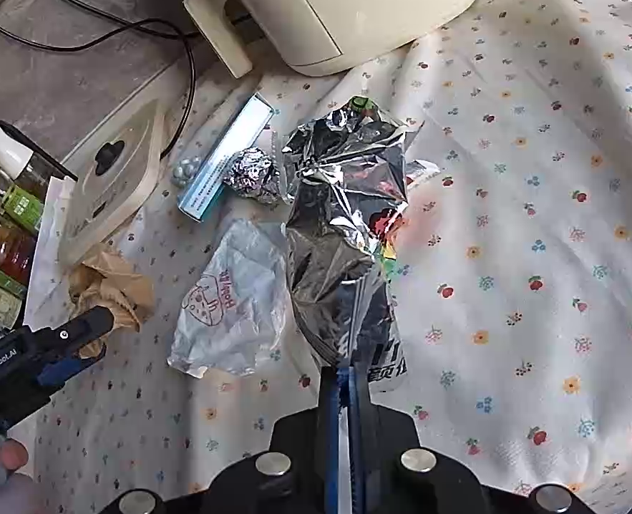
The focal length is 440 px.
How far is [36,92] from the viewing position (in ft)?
1.683

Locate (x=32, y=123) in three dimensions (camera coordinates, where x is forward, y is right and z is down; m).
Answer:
(0.544, -0.431, -0.202)

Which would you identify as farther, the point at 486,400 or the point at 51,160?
the point at 51,160

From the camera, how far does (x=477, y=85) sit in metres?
0.281

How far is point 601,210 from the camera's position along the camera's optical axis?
0.617ft

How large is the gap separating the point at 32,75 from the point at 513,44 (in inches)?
23.63

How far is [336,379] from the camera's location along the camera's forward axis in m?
0.113

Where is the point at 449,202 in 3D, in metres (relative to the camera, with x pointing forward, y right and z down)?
(0.243, 0.076, -0.031)

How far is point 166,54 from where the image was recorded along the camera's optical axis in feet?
1.761

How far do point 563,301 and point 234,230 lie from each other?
222 mm

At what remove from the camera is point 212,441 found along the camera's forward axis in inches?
9.39

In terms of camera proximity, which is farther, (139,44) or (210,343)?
(139,44)

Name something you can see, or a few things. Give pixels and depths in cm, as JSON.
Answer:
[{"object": "white plastic bag", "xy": [230, 303], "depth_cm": 27.5}, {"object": "flowered cloth", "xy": [624, 174], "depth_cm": 18.5}, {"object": "silver snack wrapper", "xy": [338, 231], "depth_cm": 12.7}]

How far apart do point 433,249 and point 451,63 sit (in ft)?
0.562

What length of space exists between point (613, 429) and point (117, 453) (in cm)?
31.4

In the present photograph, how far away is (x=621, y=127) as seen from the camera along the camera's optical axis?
0.192 meters

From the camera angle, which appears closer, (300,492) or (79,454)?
(300,492)

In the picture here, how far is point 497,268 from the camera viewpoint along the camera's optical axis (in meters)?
0.206
